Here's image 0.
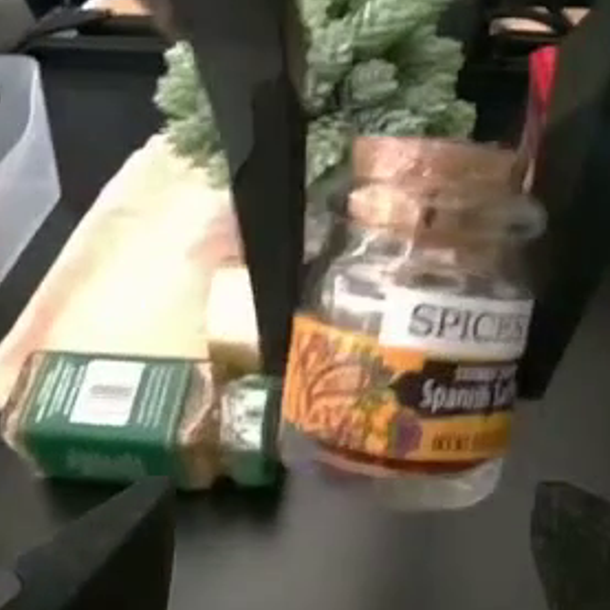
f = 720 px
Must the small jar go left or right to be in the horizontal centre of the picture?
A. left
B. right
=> A.
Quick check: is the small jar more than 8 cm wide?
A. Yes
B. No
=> B.
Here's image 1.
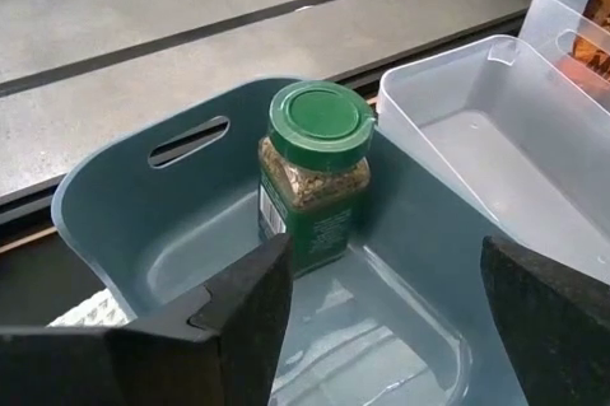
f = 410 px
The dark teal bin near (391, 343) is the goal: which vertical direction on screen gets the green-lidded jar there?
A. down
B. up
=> A.
